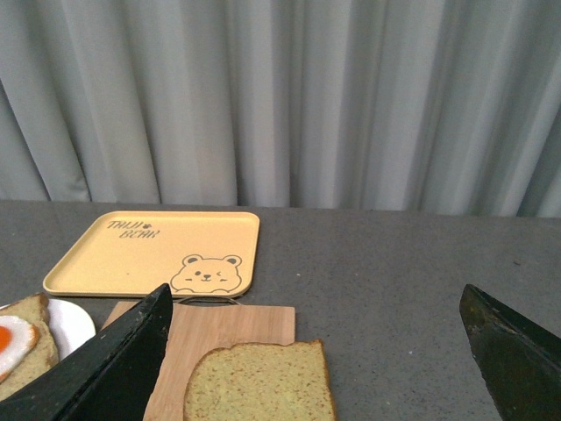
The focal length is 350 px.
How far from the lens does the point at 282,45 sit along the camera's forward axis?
1.896ft

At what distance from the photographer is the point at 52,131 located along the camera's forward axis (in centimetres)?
65.8

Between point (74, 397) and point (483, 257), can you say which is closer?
point (74, 397)

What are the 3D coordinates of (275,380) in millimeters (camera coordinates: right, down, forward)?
(-5, 167, 352)

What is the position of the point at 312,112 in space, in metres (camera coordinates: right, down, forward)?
(0.060, -0.193, 0.658)

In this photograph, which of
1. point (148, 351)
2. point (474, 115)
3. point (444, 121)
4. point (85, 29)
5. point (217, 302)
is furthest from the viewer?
point (444, 121)

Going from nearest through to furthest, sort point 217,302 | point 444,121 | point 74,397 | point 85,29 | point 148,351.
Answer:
1. point 74,397
2. point 148,351
3. point 217,302
4. point 85,29
5. point 444,121

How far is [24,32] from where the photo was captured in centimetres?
57.2

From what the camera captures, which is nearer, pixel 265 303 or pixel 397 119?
pixel 265 303

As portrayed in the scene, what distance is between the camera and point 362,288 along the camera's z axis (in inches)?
20.23

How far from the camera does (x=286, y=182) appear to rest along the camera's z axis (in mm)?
715

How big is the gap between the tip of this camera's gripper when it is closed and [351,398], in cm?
32.4

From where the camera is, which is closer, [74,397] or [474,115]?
[74,397]

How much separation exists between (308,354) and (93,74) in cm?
55.7

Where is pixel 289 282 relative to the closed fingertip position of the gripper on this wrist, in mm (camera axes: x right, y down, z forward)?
(5, 79, 423)

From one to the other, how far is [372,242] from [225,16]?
45.6cm

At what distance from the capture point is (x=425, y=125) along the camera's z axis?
0.638 meters

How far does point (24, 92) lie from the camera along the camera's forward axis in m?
0.611

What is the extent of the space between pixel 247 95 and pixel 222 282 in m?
0.336

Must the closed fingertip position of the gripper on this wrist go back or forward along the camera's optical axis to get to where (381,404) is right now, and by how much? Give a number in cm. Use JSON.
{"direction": "forward", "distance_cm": 26.0}

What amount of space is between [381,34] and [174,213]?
50.1 centimetres

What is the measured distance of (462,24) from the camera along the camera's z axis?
0.576m

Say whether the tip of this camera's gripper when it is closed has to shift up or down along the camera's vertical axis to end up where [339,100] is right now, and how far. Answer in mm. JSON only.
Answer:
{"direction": "up", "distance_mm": 226}

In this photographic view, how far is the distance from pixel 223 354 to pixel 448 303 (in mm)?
317

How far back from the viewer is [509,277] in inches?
21.13

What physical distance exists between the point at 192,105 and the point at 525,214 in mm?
703

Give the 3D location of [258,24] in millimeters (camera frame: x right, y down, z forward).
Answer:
(-37, -306, 559)
